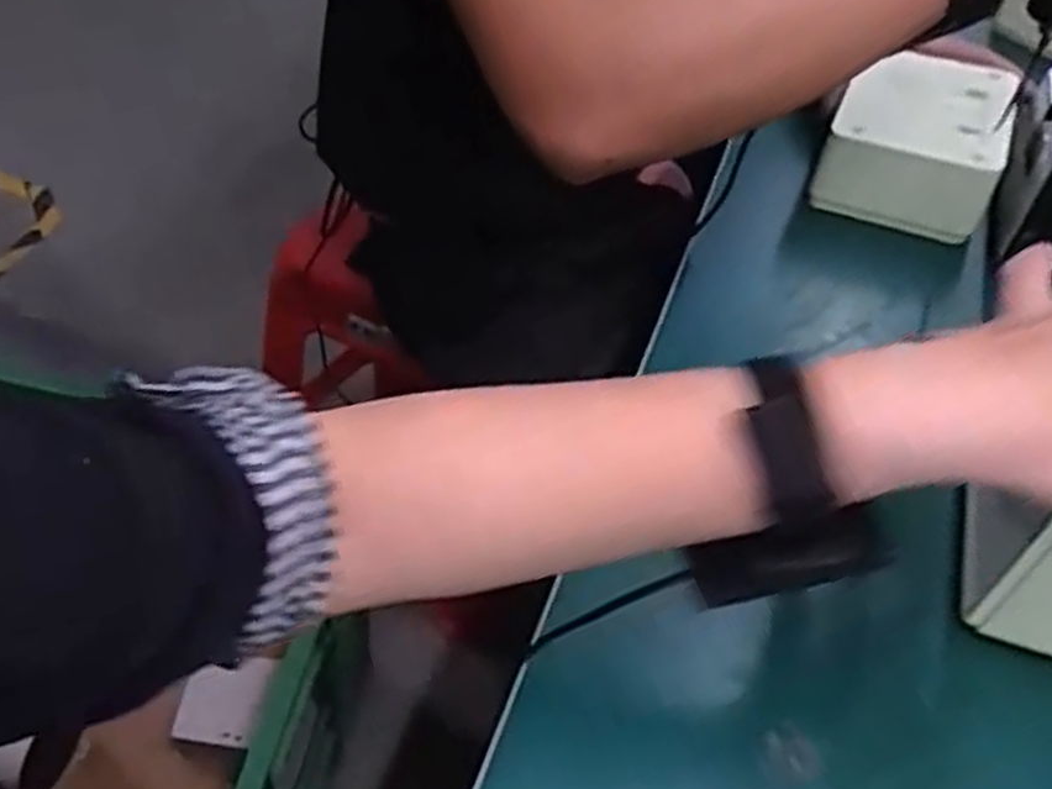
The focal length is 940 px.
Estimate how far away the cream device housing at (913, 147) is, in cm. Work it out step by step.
Endpoints: (992, 56), (942, 243)
Actual span ≈ 13.3 cm
Apparent span = √((992 - 942)² + (243 - 56)²) = 194 px
Depth = focal length × actual span / apparent span = 940 × 13.3 / 194 = 64.4 cm
